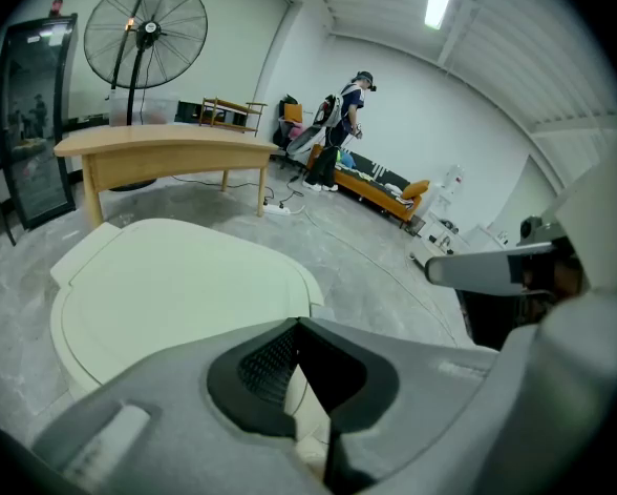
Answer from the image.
**Where in the image do you see a person, and how far from the camera (in feet)? Answer "can't see it" if you can't see it.**
column 346, row 111, 4.3 feet

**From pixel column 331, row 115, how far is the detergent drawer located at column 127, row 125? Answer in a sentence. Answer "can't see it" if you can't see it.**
can't see it

